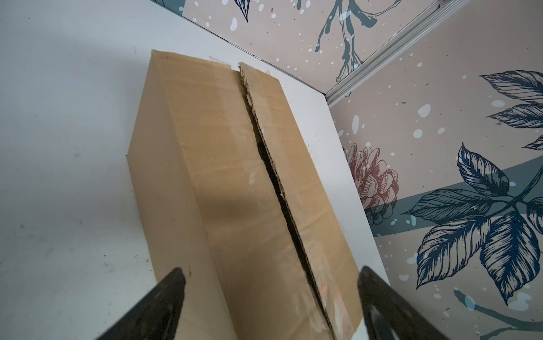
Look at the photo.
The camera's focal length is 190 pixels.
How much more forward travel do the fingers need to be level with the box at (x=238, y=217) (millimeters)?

~37 mm

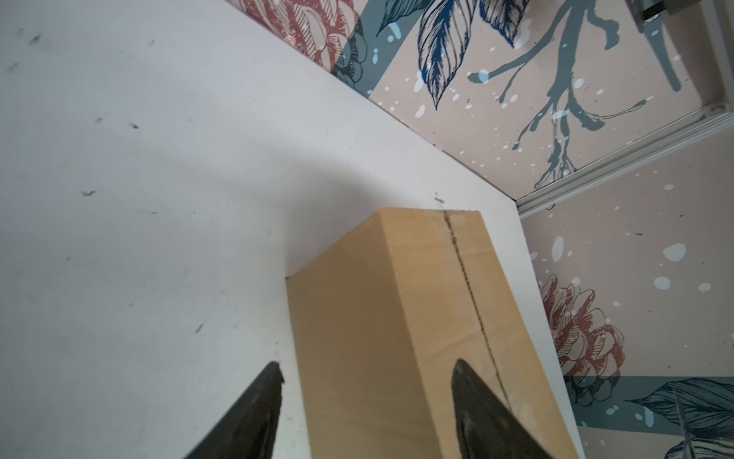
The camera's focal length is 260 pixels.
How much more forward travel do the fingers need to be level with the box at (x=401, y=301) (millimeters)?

~50 mm

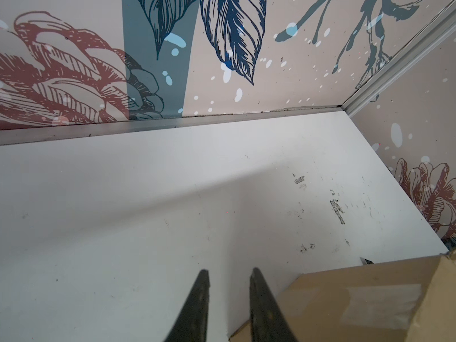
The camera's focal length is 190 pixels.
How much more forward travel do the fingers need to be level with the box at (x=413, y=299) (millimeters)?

~10 mm

